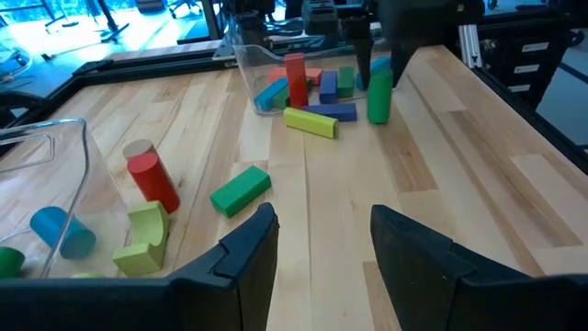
1. If the green bar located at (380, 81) stays put and the blue cylinder located at (48, 220) is nudged sideways toward it, is the blue cylinder located at (48, 220) nudged right or left?
right
2. If the photo is cropped starting at the upper edge, would the blue cylinder located at (48, 220) be removed before the red cylinder located at (145, 168)?
no
3. Suppose the red cylinder located at (145, 168) got nudged directly toward the green block located at (250, 184). Would it move to the right or left in the image?
right
4. If this photo were turned upside down, would the green bar show up to the left or right of the blue cylinder located at (48, 220)?
left
5. If this camera image were flipped horizontally once, which side of the green block located at (250, 184) would the red cylinder located at (145, 168) be on: right or left?
right
